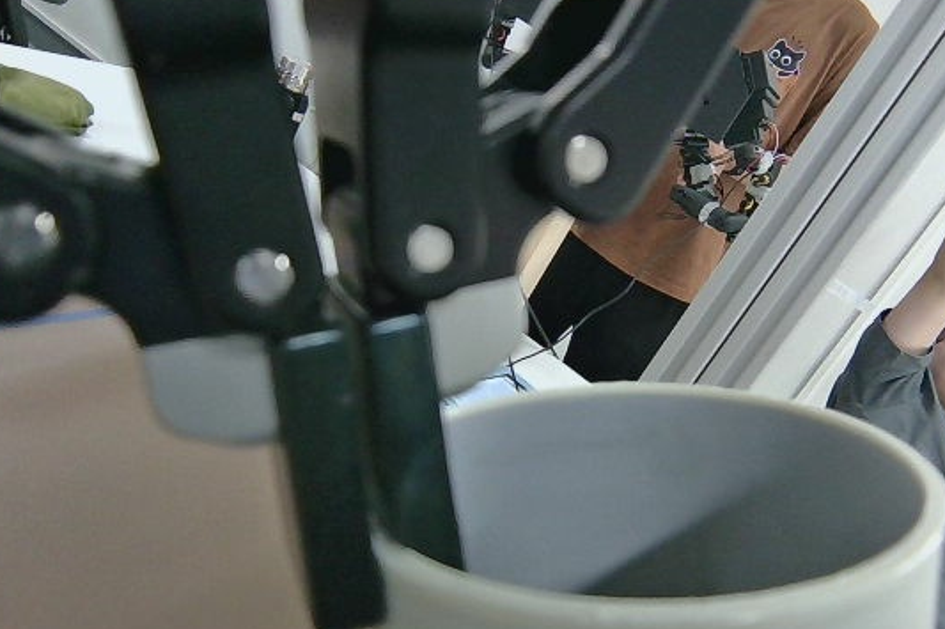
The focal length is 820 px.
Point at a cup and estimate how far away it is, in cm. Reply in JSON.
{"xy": [697, 560], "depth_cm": 16.8}
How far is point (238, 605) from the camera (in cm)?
47.4
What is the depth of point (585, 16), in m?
0.111
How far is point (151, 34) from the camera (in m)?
0.076
